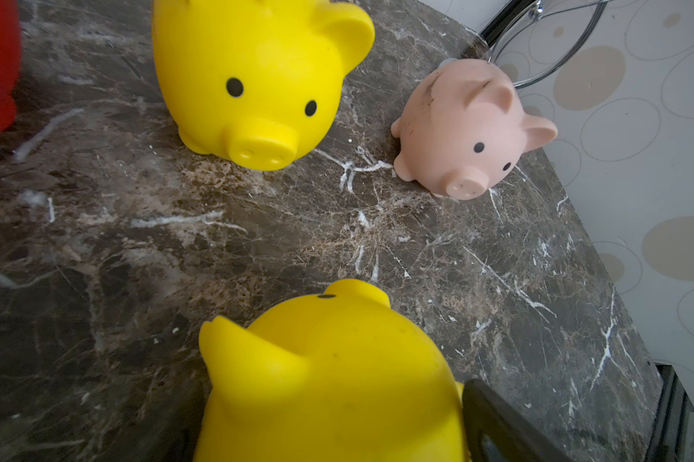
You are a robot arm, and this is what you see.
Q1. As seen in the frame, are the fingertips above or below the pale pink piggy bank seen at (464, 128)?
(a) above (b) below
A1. b

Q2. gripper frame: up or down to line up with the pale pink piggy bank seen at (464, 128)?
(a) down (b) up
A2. b

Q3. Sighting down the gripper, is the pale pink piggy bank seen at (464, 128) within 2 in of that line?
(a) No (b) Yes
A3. a

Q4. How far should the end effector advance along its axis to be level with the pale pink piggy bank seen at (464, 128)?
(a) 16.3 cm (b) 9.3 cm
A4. a

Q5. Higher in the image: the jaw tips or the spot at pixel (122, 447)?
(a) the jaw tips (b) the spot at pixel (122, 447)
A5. a

